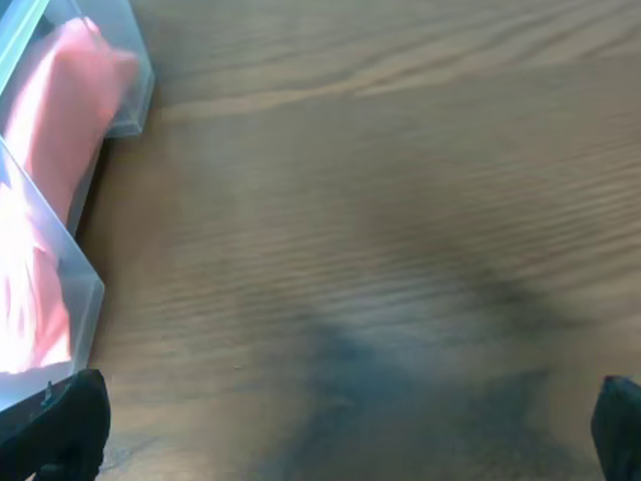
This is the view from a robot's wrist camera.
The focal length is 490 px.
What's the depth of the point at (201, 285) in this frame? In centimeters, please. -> The depth is 24 centimeters.
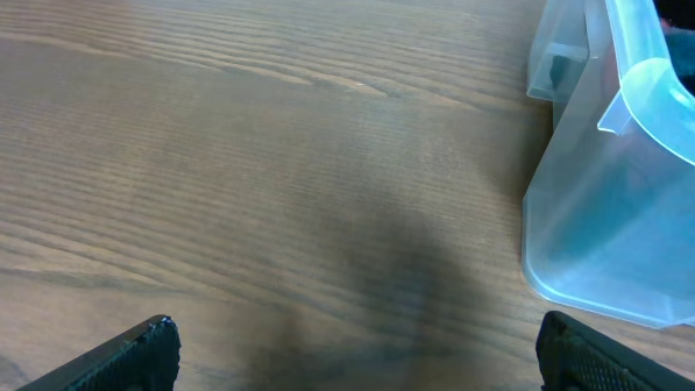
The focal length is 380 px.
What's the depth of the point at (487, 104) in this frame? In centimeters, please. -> The depth is 29 centimeters.
